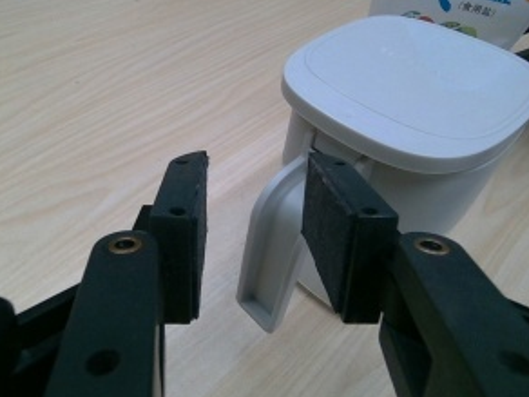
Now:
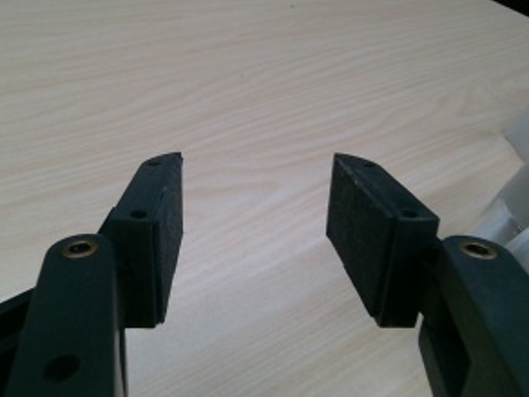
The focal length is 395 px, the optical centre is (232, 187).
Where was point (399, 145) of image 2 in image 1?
[242, 118]
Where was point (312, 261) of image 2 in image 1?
hidden
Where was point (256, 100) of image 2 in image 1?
[93, 104]
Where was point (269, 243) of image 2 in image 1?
hidden
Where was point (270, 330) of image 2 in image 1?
hidden
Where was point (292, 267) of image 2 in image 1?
hidden
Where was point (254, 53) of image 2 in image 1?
[93, 56]
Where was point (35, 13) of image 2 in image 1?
out of view
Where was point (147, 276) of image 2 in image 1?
on the gripper
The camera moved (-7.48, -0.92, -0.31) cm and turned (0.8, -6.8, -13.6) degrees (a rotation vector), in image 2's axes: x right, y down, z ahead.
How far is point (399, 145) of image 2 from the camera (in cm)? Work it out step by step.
In image 1: (242, 118)
Lens distortion: small
Corrected for the turn = (242, 118) rotated by (-0.8, 6.8, 13.6) degrees = (304, 133)
Shift in x = 304 - 399 = -95 px
Pixels from centre = 304 - 232 = 72 px
Depth = (focal length · move right - pixels from centre · move ahead) / shift = (395 · (-7.48) - 72 · (-0.31)) / (-95) = (-2954.6 - (-22.32)) / (-95) = -2932.28 / (-95) = 30.9 cm
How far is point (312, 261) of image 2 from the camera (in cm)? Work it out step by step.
In image 1: hidden, so can't triangulate
Depth by eye ≈ 22.2 cm
